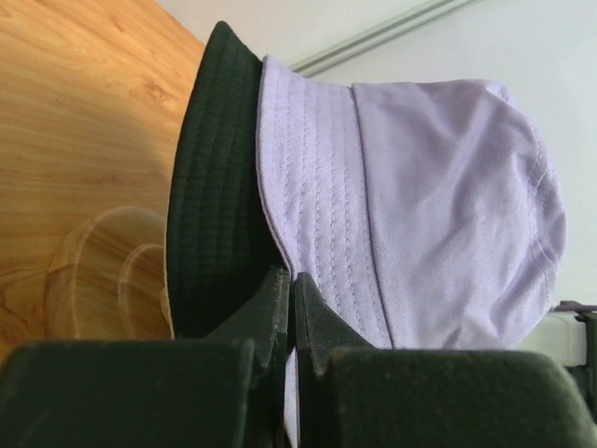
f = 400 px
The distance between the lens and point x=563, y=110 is 74 cm.
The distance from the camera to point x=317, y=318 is 9 cm.
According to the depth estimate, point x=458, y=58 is 77 cm from the camera.
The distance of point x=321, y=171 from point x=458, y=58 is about 75 cm.
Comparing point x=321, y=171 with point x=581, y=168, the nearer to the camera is point x=321, y=171.
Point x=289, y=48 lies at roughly 75 cm from the camera.
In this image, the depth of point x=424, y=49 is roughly 79 cm.
